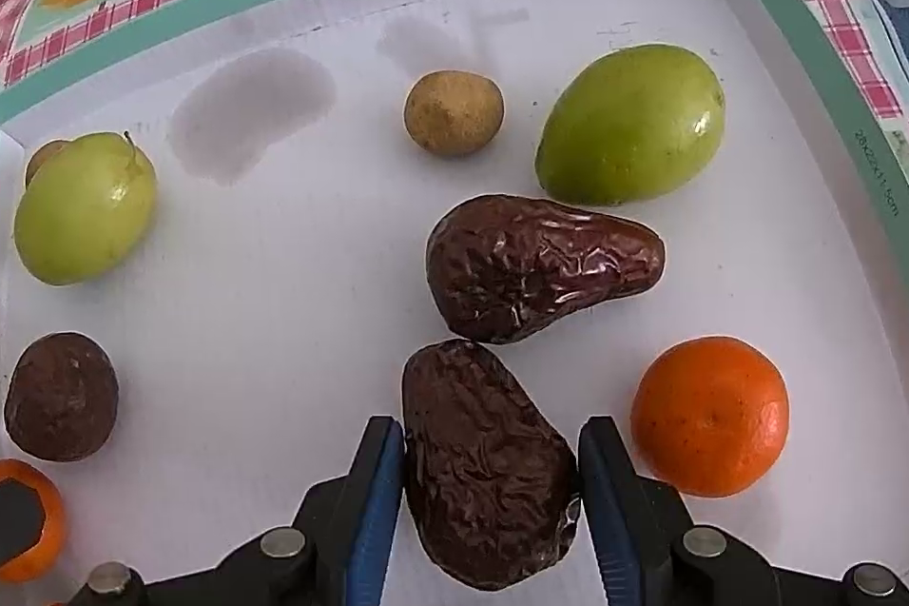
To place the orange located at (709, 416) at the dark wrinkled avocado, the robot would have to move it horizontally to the left in the image.
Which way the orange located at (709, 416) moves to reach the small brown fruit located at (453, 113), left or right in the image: left.
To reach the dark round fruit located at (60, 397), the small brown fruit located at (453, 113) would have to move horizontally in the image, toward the left.
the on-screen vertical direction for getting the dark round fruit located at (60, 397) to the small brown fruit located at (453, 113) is up
